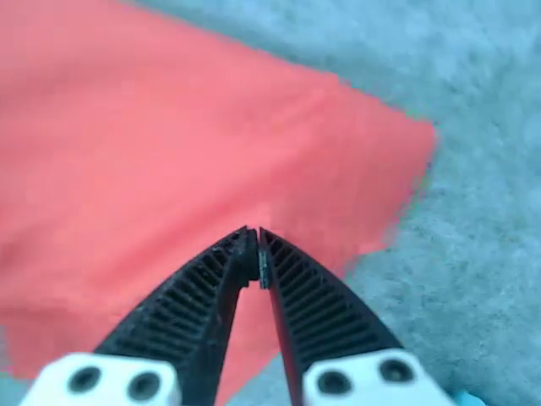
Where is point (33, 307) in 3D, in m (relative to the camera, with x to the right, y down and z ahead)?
(-0.118, 0.056, 0.196)

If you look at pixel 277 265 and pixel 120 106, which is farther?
pixel 120 106

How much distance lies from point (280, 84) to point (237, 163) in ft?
0.12

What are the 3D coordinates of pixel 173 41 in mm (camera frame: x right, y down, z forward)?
(-34, -57, 143)

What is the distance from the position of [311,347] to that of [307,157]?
0.09 m

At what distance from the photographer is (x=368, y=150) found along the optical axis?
152 millimetres

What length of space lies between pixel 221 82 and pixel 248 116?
0.054 feet

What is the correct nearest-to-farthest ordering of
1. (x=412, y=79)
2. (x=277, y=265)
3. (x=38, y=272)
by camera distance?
1. (x=277, y=265)
2. (x=412, y=79)
3. (x=38, y=272)

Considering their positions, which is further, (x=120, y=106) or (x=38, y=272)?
(x=38, y=272)

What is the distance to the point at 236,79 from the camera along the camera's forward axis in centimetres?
14.4

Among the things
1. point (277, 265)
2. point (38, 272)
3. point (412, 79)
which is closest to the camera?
point (277, 265)

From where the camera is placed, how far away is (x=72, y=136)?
159mm

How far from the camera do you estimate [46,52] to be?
0.482 feet

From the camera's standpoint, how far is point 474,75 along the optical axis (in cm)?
14.1

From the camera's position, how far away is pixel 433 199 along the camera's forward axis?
0.525 ft

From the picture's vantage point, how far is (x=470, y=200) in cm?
15.9

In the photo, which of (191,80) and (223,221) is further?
(223,221)

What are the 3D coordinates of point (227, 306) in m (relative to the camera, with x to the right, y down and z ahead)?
(-0.011, 0.032, 0.111)

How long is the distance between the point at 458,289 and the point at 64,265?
0.606 feet

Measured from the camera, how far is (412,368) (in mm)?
76

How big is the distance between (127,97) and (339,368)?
12.6 cm

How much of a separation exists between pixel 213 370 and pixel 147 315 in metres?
0.02

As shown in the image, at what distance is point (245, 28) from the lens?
0.14m
